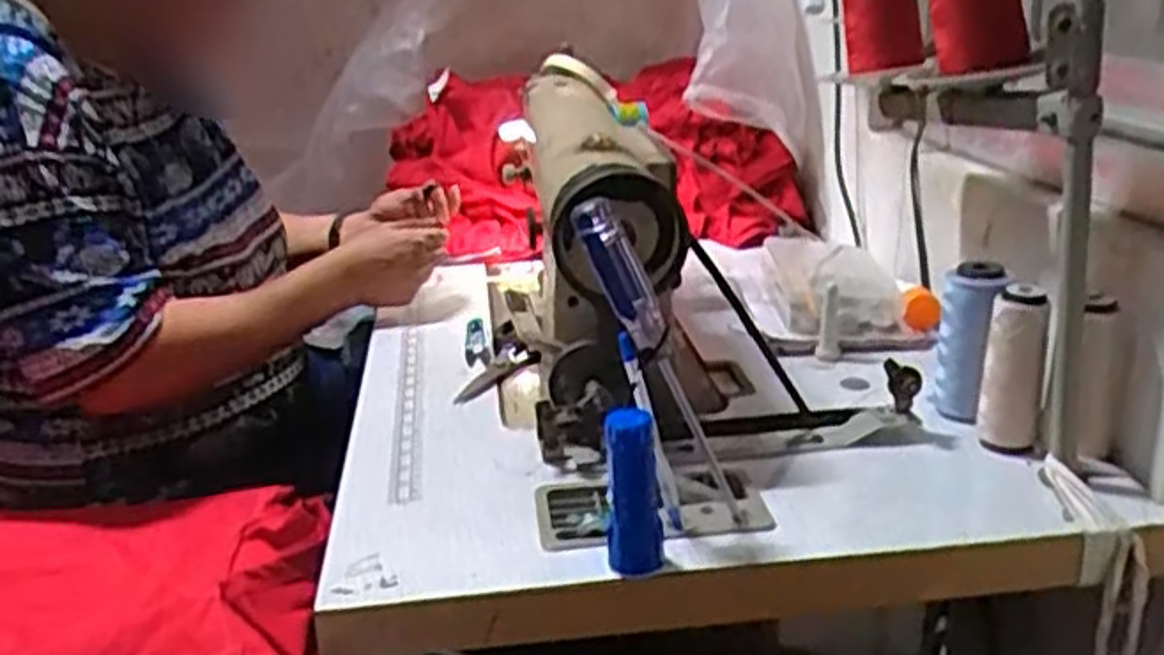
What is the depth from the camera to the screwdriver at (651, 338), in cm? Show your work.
Opposite edges: (606, 200), (740, 527)
Real span across the view: about 21.3 cm
Span in pixels = sqrt((740 - 606)^2 + (527 - 200)^2) = 353 px
Focal length: about 1050 px
Distance from the camera = focal length * real span / span in pixels = 1050 * 21.3 / 353 = 63.4 cm
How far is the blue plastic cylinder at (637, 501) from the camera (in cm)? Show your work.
Opposite edges: (631, 406), (636, 576)
Real span across the view: about 10.0 cm
Span in pixels = sqrt((636 - 631)^2 + (576 - 406)^2) = 170 px
Distance from the camera = focal length * real span / span in pixels = 1050 * 10.0 / 170 = 61.8 cm
